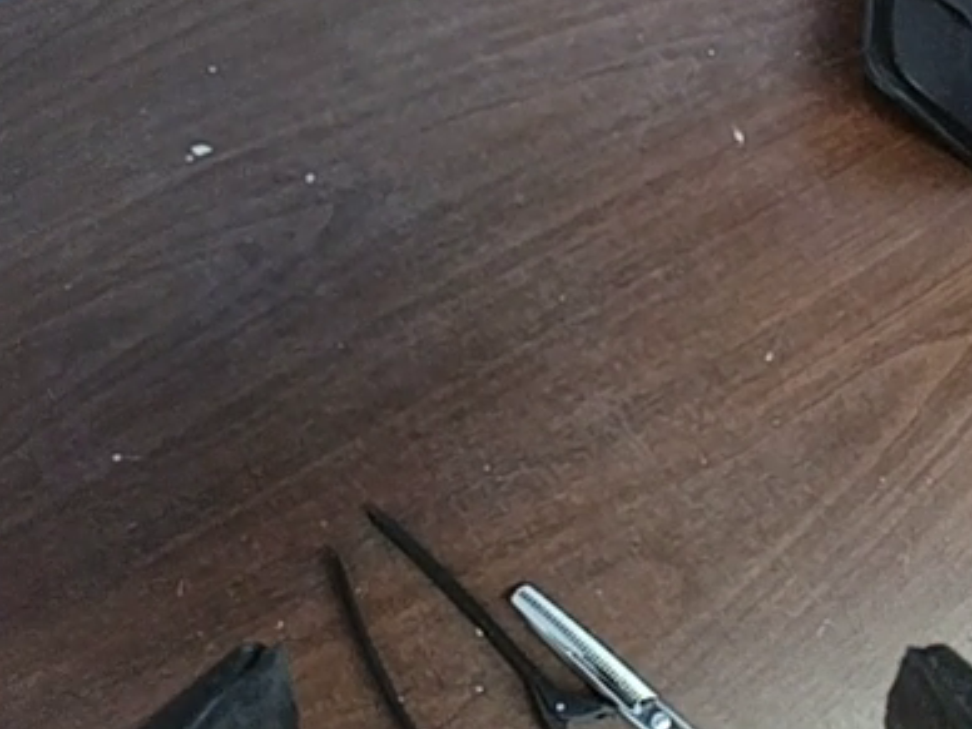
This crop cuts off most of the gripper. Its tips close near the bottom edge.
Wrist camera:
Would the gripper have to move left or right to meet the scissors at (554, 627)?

Left, as far as I can tell.

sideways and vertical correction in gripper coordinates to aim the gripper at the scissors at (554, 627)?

Move the gripper 1.3cm left and 14.7cm down.

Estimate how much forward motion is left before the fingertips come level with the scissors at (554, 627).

Looks like 14.0cm.

